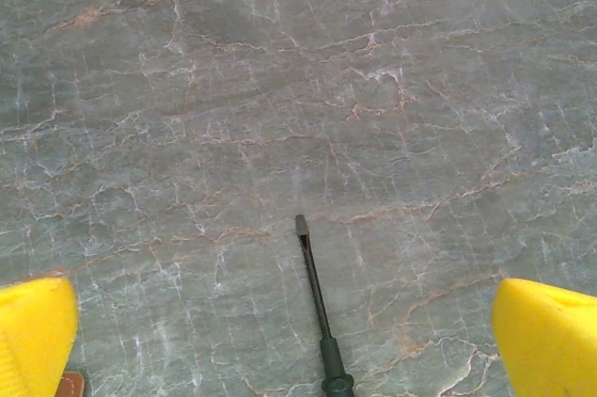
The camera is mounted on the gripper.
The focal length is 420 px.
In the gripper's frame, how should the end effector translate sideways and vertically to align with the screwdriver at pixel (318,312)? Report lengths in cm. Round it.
It's 2 cm right and 10 cm down in the gripper's frame.
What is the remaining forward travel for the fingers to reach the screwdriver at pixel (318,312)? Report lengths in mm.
It's 89 mm.
